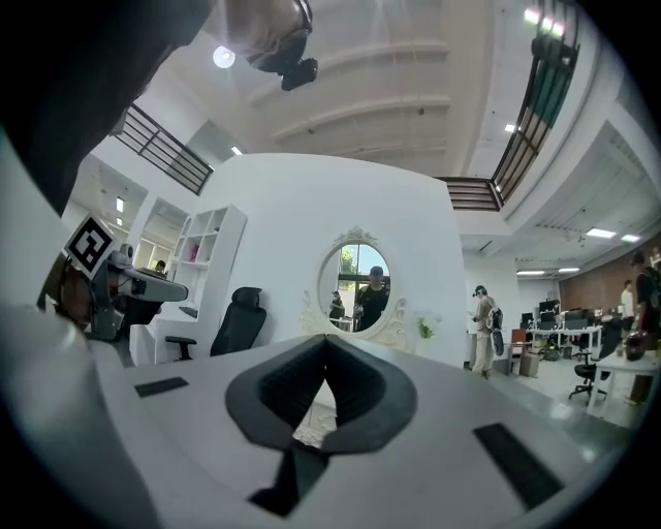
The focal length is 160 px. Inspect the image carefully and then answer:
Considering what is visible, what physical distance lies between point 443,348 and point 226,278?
1.59 metres

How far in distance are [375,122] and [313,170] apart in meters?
3.82

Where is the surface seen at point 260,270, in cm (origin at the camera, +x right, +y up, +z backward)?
(-52.4, -5.6, -113.6)

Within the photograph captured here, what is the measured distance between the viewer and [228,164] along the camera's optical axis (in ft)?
7.38

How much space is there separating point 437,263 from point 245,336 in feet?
4.09

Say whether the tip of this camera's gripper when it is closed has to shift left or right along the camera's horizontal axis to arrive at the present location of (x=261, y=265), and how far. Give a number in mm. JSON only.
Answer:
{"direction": "left", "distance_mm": 513}

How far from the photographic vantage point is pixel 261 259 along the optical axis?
3.818 ft

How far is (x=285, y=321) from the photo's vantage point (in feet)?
3.06

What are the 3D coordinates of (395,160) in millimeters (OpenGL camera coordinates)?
(2027, 3156, -4110)

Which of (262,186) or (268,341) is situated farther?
(262,186)

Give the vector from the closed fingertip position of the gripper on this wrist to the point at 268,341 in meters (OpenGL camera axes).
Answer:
(-0.399, -0.468, -0.825)

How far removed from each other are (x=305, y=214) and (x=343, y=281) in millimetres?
601

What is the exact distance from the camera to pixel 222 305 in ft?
3.73

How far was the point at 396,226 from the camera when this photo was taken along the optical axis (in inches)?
35.43

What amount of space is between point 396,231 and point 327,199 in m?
0.56

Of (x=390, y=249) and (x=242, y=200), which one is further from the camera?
(x=242, y=200)

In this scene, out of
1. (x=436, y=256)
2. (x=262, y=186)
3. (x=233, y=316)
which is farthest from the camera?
(x=262, y=186)

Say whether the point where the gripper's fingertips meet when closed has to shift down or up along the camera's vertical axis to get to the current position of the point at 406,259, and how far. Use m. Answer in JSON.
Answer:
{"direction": "up", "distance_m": 0.070}

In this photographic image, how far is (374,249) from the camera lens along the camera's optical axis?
36.28 inches

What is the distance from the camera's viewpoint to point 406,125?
3.12m

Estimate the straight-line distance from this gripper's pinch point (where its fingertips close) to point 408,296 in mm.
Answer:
785

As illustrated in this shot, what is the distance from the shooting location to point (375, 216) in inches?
38.01

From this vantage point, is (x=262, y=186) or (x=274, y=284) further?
(x=262, y=186)

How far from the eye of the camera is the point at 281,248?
1.13 m

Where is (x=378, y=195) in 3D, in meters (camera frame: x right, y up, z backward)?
(0.342, 0.467, -1.012)

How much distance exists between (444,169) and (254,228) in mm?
5130

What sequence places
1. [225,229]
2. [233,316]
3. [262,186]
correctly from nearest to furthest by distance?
[233,316]
[225,229]
[262,186]
